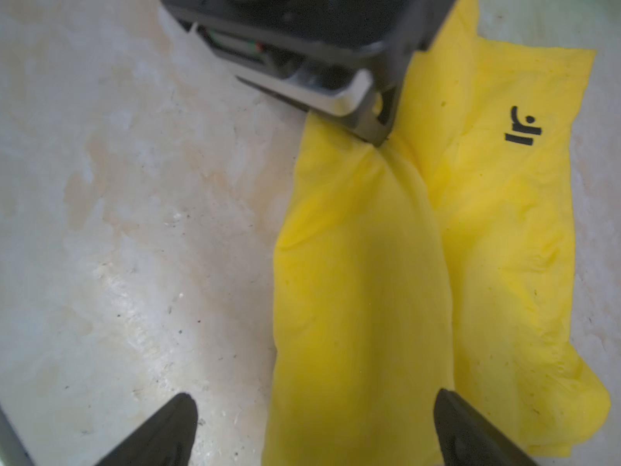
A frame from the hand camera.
distance from pixel (257,98) to pixel (150,166) (millimetres) ... 76
pixel (243,157) z-depth (millimetres) ... 168
pixel (210,385) camera range (millimetres) ... 155
pixel (257,98) z distance from camera (millimetres) ... 172
